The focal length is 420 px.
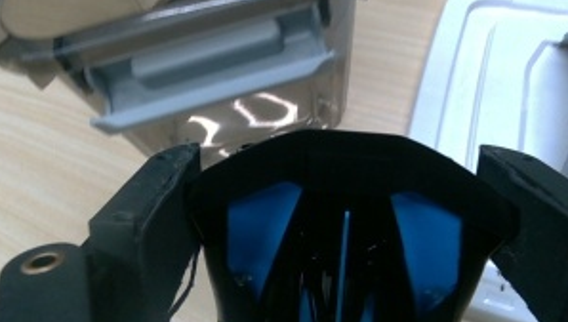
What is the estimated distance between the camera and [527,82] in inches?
9.92

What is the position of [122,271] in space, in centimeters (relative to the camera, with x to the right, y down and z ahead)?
(-2.5, 1.7, 6.7)

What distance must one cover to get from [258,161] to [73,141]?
259 millimetres

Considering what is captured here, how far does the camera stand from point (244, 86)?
16.1cm

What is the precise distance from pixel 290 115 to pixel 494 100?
0.13 metres

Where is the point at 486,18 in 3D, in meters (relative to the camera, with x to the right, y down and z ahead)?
(0.146, -0.103, 0.286)

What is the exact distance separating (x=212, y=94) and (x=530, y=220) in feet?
0.40

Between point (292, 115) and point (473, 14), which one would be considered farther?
point (473, 14)

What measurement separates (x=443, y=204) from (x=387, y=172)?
0.48 inches

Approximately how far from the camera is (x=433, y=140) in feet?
0.78

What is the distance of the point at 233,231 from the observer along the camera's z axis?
8.1 centimetres

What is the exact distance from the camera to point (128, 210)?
6.8cm

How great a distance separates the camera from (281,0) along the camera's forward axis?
14.2 centimetres

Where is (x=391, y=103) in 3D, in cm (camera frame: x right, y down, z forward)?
(7.0, -3.7, 26.6)

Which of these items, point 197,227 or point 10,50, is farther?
point 10,50

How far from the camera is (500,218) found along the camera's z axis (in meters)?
0.07

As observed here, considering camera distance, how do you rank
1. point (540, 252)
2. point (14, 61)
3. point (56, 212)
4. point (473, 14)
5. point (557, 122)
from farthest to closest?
point (473, 14), point (56, 212), point (557, 122), point (14, 61), point (540, 252)

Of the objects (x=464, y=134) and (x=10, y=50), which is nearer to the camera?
(x=10, y=50)

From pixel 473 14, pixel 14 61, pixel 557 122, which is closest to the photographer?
pixel 14 61

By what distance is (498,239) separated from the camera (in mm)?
77

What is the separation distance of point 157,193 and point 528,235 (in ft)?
0.22

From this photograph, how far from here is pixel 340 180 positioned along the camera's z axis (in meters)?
0.07

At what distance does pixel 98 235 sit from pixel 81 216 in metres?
0.22
